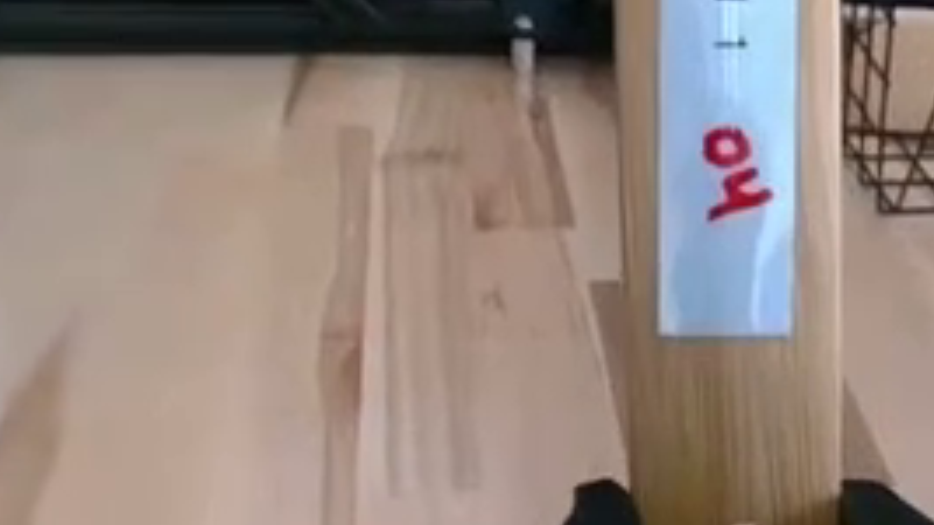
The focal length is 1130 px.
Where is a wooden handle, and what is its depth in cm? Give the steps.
Location: (732, 397)
Endpoints: (622, 215), (836, 214)
Apparent size = √((836 − 622)² + (215 − 214)²) = 214 px
Real size ≈ 1.9 cm
Distance from the camera = focal length × real size ÷ apparent size = 1130 × 1.9 ÷ 214 = 10.0 cm
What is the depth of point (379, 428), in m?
0.384
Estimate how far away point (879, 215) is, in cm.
52.5
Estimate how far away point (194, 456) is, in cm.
36.6
